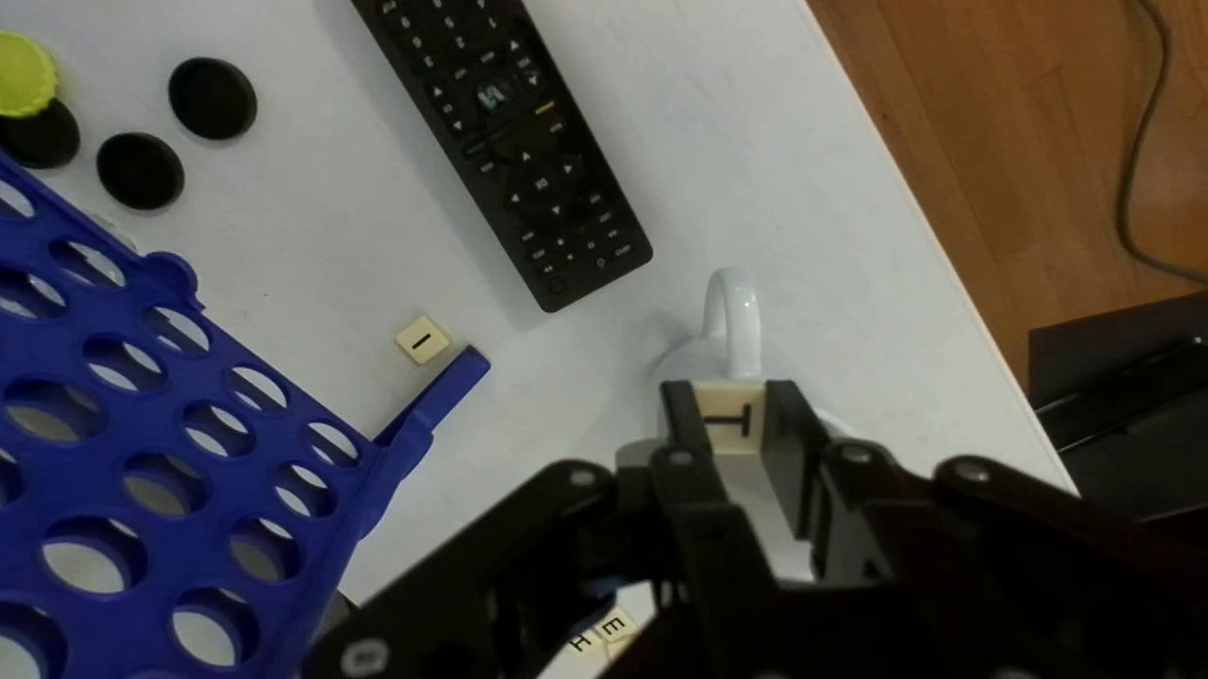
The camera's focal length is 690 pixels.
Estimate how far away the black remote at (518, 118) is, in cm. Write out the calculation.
Physical size ≈ 5.4 cm
Edges: (450, 160), (567, 90)
Size in pixels = √((567 − 450)² + (160 − 90)²) = 136 px
Distance = focal length × physical size ÷ size in pixels = 690 × 5.4 ÷ 136 = 27.4 cm
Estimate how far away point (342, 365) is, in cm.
33.5
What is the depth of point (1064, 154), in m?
0.928
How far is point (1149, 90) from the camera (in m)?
0.899
